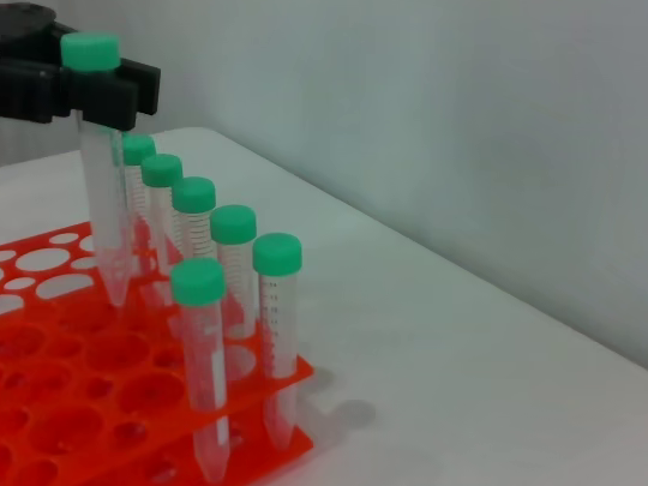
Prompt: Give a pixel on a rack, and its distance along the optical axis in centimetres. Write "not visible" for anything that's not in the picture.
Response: (x=25, y=420), 32.2 centimeters

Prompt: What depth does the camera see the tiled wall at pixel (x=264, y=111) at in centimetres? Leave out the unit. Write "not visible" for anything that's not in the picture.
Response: not visible

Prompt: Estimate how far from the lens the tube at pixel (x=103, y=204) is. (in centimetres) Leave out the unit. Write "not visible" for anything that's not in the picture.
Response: 32.7

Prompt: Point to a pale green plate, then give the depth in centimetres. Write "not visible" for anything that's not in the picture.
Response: not visible

